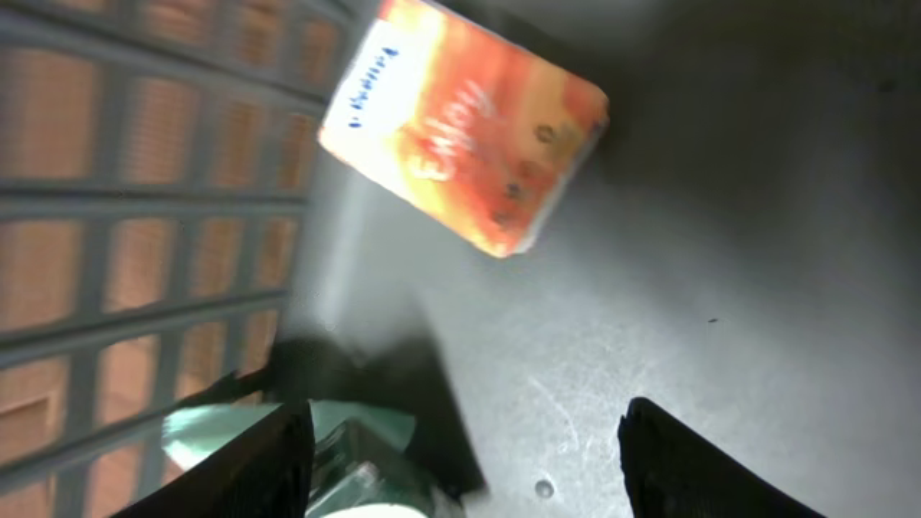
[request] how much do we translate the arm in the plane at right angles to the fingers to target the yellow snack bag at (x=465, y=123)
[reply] right: 1 millimeter and up: 49 millimeters
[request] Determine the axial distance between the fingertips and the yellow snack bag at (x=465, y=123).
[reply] 65 millimeters
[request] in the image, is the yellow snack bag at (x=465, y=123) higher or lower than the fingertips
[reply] higher
